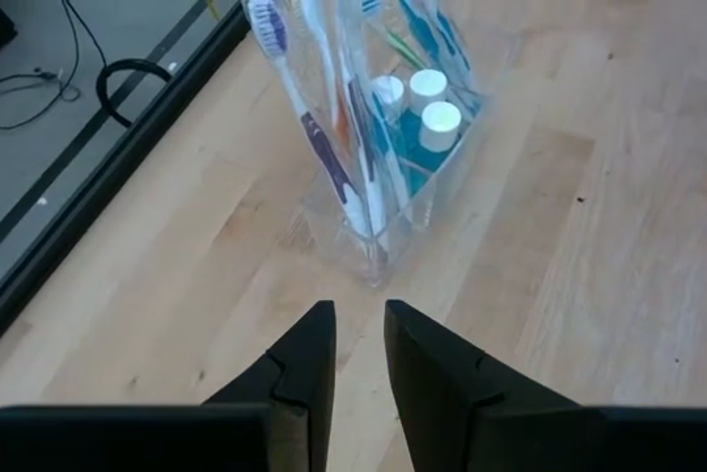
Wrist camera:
Gripper yanks the white cap at pixel 440,113 sideways, camera view: which way does it go, left or right?
=> left
Suppose the picture is rotated 360 degrees. Which side of the gripper would the white cap at pixel 440,113 then be on, left or right?
=> right
